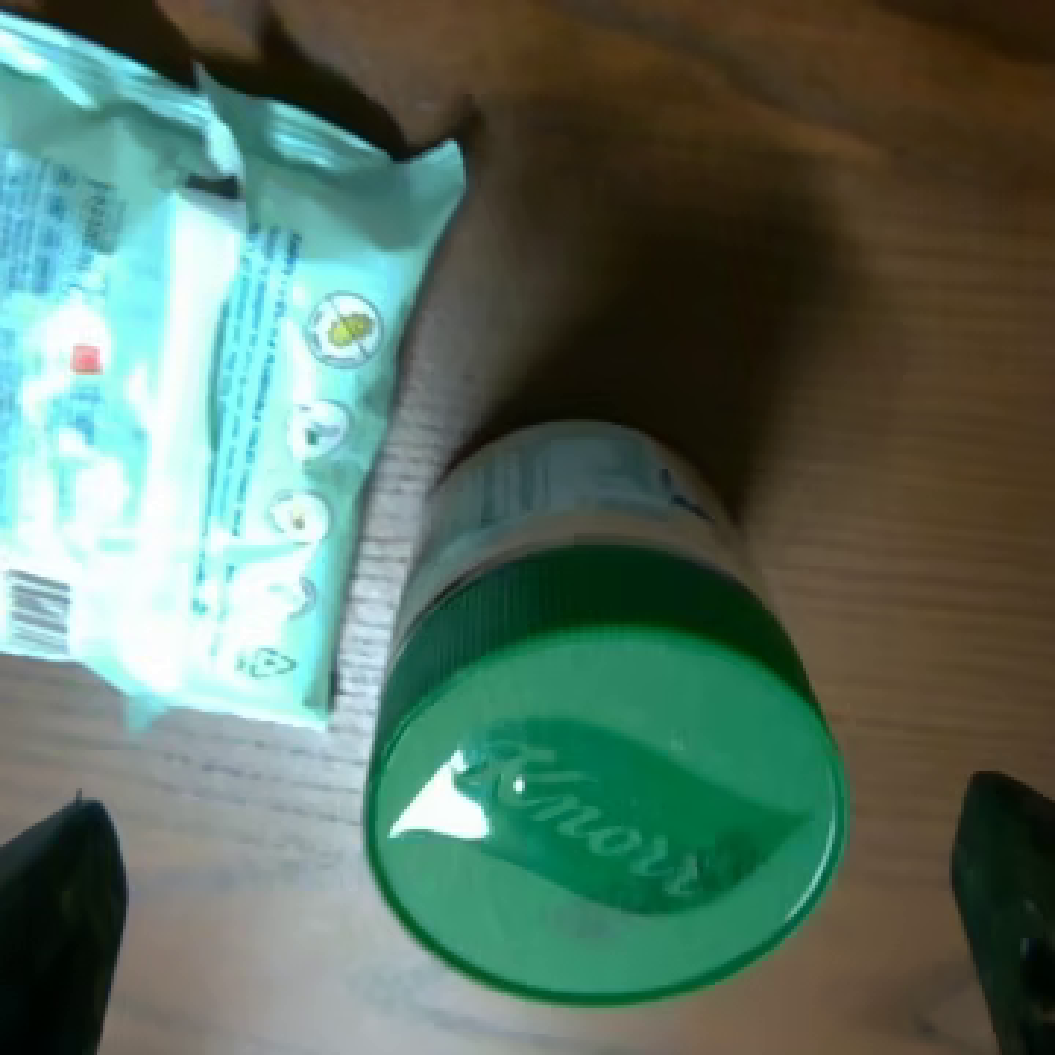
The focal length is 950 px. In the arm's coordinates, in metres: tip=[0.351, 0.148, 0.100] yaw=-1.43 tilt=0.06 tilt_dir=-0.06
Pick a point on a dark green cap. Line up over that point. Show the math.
Dark green cap: at (608, 789)
Spot straight below the gripper: (516, 715)
Error right in the picture ≈ 0.013 m
Error up in the picture ≈ -0.011 m
Picture right, in the arm's axes = (cos(yaw), sin(yaw)) = (cos(-1.43), sin(-1.43)) = (0.140, -0.990)
Picture up, in the arm's axes = (-sin(yaw), cos(yaw)) = (0.990, 0.140)
Move = error right · picture right + error up · picture up = 0.013 · (0.140, -0.990) + (-0.011) · (0.990, 0.140) = (-0.009, -0.014) m
Goal = tip + move = (0.351, 0.148) + (-0.009, -0.014) = (0.342, 0.134) m
Distance to move = √((-0.009)² + (-0.014)²) = 0.017 m
Lined up before the move (within 0.02 m)? 0.017 < 0.02, so yes
